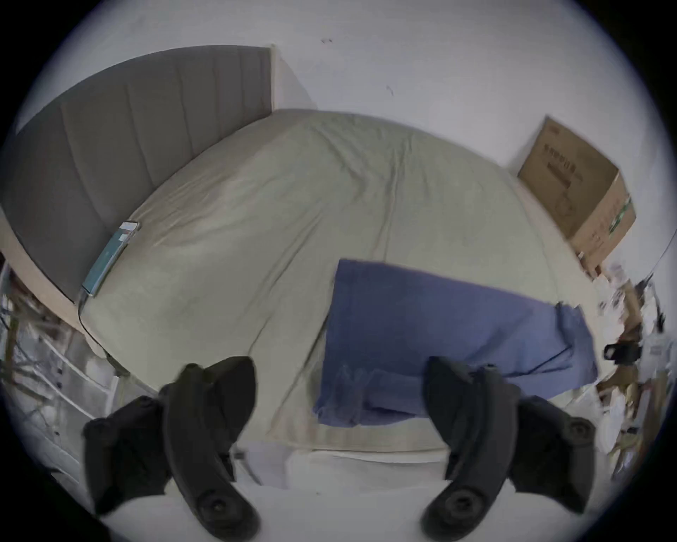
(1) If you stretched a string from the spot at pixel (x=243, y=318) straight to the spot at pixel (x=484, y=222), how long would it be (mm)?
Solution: 507 mm.
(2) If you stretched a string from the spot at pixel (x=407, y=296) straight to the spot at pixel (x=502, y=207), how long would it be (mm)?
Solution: 526 mm.
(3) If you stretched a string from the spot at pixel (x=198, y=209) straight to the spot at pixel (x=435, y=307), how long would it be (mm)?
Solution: 393 mm.
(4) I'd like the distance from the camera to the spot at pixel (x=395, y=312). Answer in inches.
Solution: 8.3 in.
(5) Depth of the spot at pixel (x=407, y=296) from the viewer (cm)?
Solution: 23.2 cm.
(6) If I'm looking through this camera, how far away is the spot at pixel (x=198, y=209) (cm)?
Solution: 28.5 cm.
